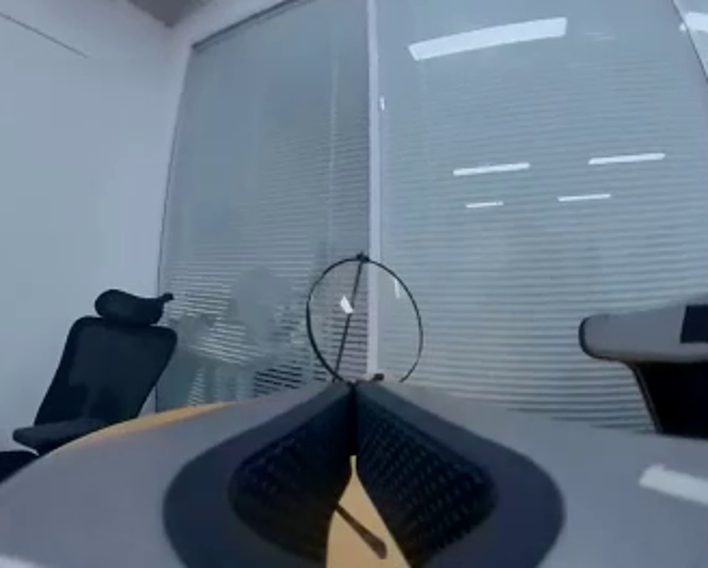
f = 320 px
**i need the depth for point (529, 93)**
Around 818 millimeters.

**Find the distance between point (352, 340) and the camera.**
Around 1051 millimeters.

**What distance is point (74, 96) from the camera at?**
Around 1086 millimeters.

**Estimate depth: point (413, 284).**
Around 978 millimeters.

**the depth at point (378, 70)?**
Around 1009 millimeters.

